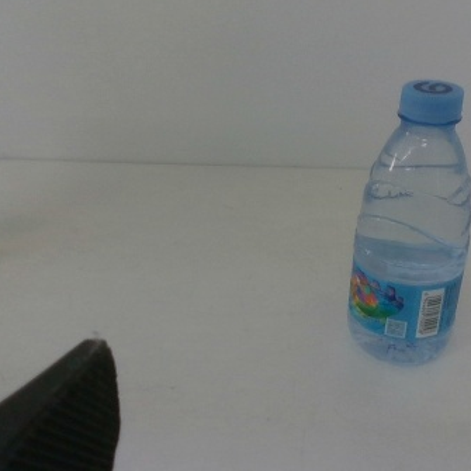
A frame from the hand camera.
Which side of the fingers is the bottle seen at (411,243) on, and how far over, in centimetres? About 7 cm right.
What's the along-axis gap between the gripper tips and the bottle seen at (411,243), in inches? The bottle seen at (411,243) is 9 in ahead.
